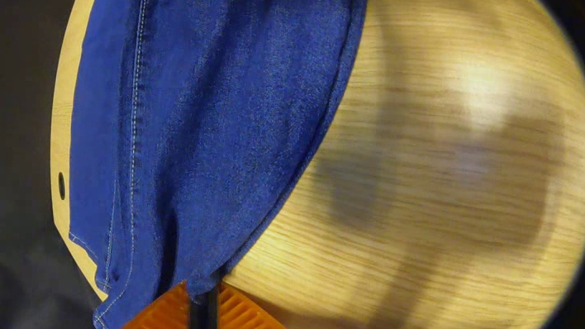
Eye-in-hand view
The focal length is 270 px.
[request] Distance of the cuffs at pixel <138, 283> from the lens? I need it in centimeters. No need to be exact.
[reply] 16
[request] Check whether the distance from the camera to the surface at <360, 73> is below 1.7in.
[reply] no
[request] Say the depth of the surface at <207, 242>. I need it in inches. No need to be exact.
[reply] 5
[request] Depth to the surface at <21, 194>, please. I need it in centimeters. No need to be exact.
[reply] 33
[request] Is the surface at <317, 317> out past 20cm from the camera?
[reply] no
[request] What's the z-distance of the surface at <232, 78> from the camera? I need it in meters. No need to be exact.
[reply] 0.11
